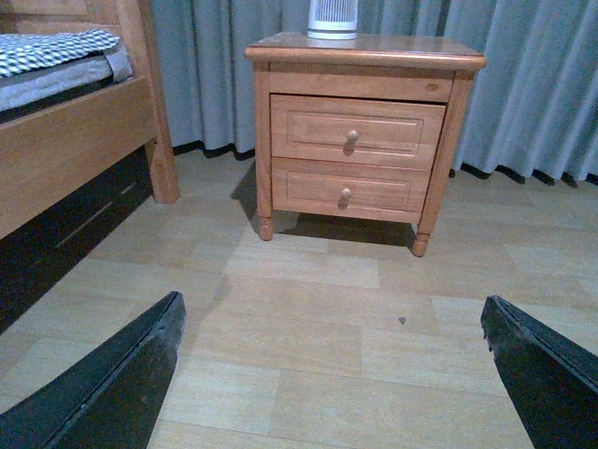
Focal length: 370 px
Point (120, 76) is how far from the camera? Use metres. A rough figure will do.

It's roughly 0.87 m from the lens.

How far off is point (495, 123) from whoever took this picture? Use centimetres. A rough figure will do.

Approximately 117 cm.

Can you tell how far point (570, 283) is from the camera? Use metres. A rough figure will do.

The camera is 0.88 m from point (570, 283).

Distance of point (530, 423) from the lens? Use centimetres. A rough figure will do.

I'd estimate 8 cm.

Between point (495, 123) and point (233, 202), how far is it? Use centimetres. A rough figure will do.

About 88 cm, straight-line.

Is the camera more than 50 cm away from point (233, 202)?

yes

